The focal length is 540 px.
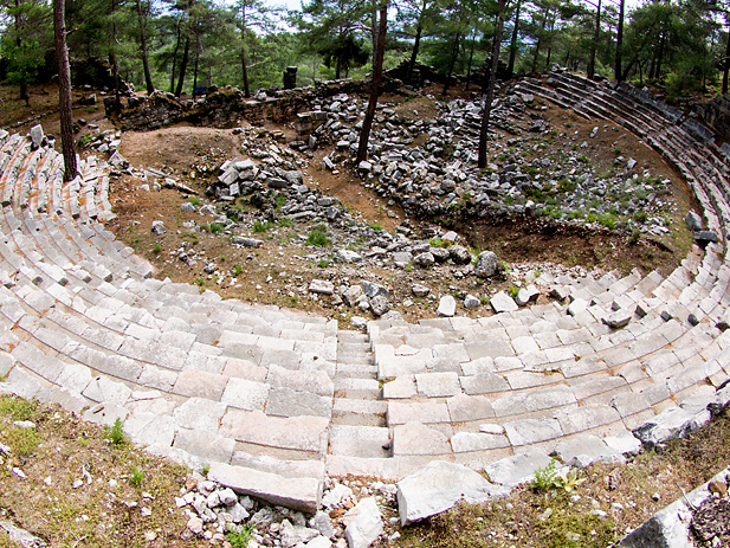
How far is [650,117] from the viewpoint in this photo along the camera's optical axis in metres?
23.8

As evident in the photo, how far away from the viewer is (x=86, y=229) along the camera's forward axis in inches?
563

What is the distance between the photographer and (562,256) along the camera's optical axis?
1502cm

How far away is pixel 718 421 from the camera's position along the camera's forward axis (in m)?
7.24

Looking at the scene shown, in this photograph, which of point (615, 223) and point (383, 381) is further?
point (615, 223)

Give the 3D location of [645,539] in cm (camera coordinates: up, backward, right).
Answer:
(-238, -490, 252)

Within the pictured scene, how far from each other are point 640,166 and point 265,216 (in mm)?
13561

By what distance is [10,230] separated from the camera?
42.8 ft

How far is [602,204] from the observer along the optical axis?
1732 centimetres

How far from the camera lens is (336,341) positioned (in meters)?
9.79

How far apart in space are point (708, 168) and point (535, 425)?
16.8 m

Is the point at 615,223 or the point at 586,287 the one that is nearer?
the point at 586,287

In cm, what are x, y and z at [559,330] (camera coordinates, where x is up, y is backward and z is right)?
(-106, -1015, 366)

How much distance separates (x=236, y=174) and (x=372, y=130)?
24.5 ft

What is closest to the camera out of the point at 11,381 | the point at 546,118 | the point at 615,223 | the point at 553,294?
the point at 11,381

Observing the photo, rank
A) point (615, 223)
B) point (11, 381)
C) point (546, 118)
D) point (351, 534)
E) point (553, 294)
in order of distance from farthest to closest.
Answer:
point (546, 118)
point (615, 223)
point (553, 294)
point (11, 381)
point (351, 534)

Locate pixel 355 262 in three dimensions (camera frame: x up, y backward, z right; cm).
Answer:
(31, -1387, -24)

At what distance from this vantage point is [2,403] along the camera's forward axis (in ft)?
21.3

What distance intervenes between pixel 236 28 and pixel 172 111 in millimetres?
5167

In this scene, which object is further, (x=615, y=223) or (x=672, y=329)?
(x=615, y=223)

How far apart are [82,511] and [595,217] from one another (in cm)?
1482

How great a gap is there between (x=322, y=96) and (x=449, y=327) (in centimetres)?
1764

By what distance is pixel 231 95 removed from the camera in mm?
24097
